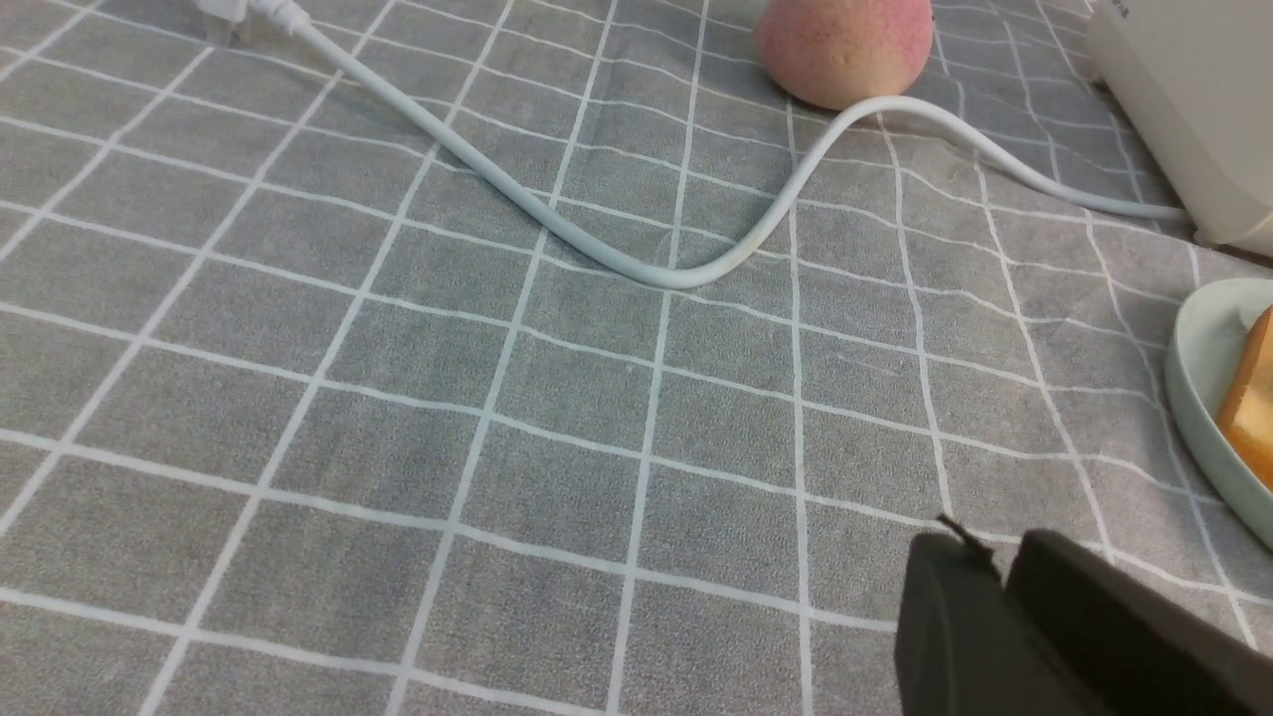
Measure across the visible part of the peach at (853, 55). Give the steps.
True size ≈ 7.5 cm
Opposite edges: (760, 55), (928, 55)
Size in the image = 928 - 760 = 168 px
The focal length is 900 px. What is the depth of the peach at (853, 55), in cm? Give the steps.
Depth = focal length * true size / size in the image = 900 * 7.5 / 168 = 40.2 cm
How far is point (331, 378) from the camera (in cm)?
24.1
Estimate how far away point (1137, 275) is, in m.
0.39
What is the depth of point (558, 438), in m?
0.25
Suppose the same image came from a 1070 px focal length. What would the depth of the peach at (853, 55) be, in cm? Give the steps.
Depth = focal length * true size / size in the image = 1070 * 7.5 / 168 = 47.8 cm
